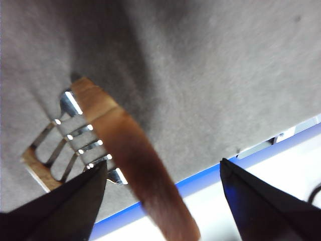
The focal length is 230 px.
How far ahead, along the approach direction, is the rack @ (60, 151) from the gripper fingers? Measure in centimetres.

Close to 8.5 cm.

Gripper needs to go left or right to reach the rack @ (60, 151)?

Left, I think.

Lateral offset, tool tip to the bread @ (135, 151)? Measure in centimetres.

1.3 cm to the left.

